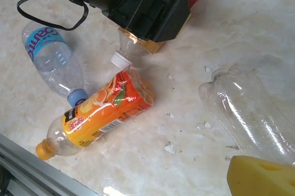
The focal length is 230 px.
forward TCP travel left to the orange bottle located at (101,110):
19.2 centimeters
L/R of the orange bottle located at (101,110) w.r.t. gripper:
left
